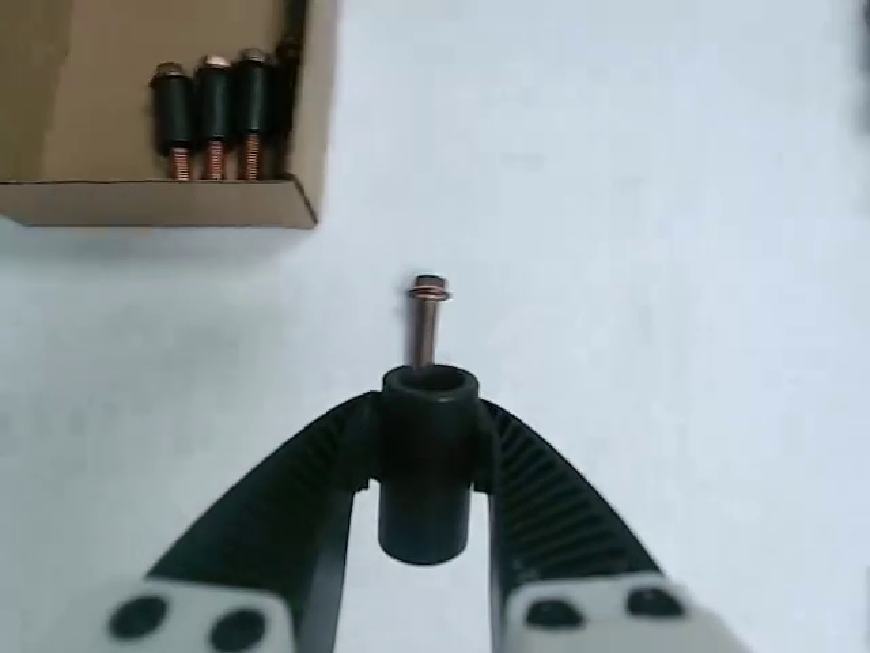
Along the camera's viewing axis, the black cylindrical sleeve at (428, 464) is 4.8 in out.
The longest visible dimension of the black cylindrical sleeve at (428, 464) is 1.6 in.
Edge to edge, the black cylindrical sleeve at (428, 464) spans 0.7 in.
